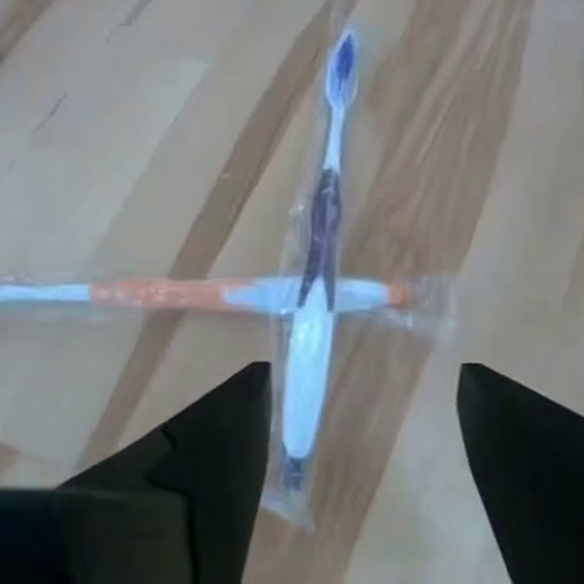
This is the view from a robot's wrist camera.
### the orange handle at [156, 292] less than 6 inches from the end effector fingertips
Yes.

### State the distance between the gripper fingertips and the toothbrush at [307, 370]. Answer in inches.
2.7

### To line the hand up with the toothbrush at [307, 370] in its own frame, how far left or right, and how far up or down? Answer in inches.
left 0.6, down 1.2

